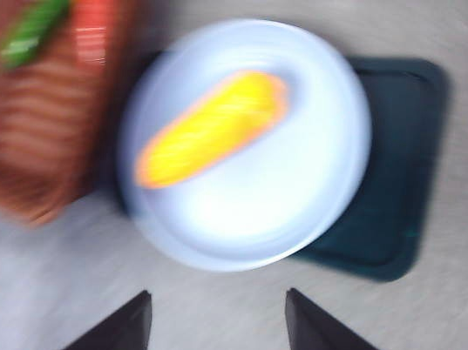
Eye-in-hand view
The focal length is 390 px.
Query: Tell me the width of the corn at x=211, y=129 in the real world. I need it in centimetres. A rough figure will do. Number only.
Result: 5
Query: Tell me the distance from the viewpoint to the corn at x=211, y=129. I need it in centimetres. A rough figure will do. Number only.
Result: 30
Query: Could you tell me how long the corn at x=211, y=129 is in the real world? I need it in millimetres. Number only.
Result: 150
